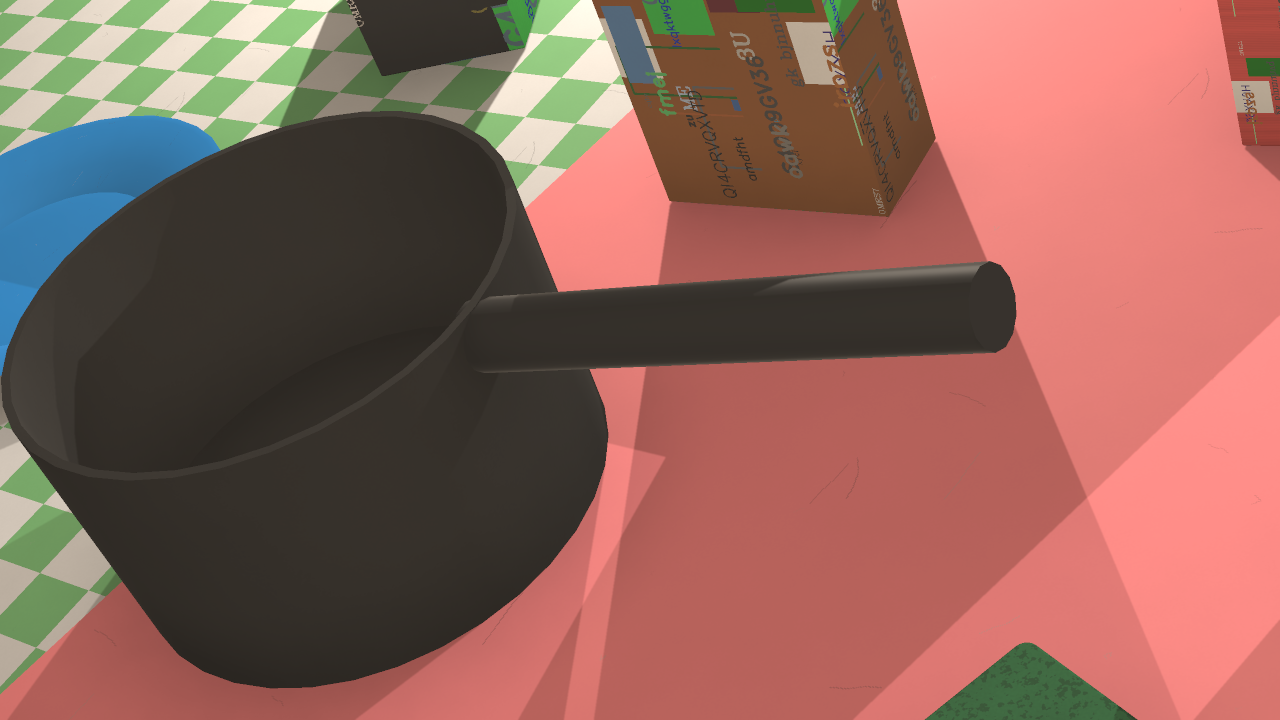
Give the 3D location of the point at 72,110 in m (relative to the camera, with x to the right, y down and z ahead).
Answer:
(-0.261, -0.115, 1.007)

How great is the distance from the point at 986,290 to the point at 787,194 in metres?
0.252

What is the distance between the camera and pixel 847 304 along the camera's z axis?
0.539m

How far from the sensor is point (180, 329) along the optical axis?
2.479ft

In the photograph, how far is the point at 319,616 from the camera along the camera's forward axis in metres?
0.648

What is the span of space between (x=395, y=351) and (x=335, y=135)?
0.087 metres

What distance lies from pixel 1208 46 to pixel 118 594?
42.1cm

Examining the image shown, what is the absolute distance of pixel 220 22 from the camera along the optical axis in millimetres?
1026

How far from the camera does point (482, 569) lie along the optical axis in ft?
2.161

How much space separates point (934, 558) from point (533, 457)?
0.124 metres

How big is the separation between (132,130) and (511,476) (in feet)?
1.199

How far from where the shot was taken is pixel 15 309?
884 millimetres

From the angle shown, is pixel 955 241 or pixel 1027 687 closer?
pixel 1027 687

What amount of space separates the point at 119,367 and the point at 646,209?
0.650 feet

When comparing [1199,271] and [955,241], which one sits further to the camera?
[955,241]

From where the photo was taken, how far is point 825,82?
0.723 meters

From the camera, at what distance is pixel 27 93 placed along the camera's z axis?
1.034 meters

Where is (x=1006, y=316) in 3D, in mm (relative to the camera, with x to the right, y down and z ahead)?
(88, -10, 529)

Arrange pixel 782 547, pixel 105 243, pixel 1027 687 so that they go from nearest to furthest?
1. pixel 1027 687
2. pixel 782 547
3. pixel 105 243

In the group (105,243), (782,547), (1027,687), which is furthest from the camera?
(105,243)

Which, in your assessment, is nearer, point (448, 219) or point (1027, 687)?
point (1027, 687)

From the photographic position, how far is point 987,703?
53.9cm

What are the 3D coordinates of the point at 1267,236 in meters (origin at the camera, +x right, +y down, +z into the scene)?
(0.197, -0.039, 0.687)
